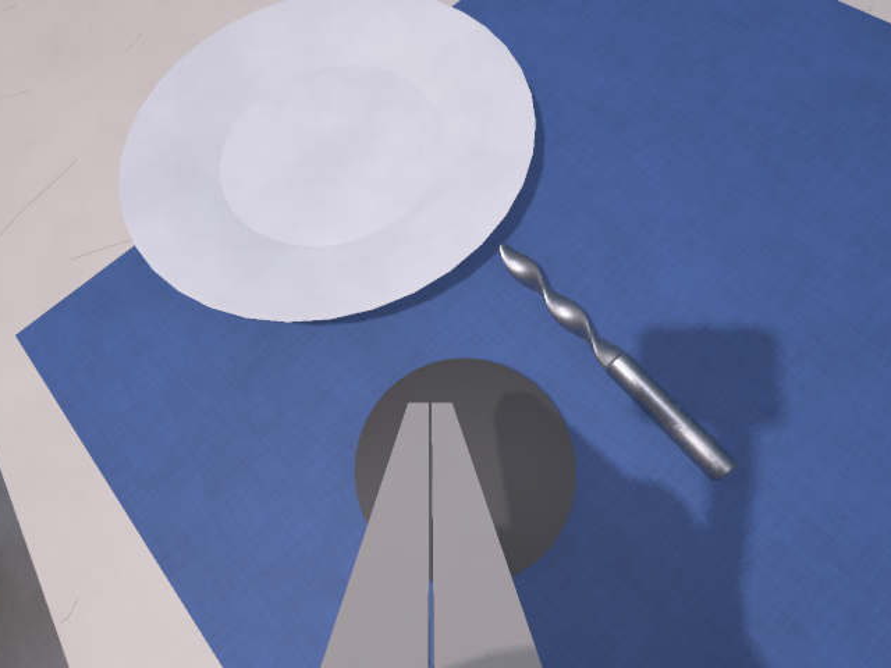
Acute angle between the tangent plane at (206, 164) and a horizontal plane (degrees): 20
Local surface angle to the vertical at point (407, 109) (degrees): 90
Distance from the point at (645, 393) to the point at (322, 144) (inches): 8.1
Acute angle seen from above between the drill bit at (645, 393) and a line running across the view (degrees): 52
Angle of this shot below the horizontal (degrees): 68
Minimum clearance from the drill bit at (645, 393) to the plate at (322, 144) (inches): 0.3
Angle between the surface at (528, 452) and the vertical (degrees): 90
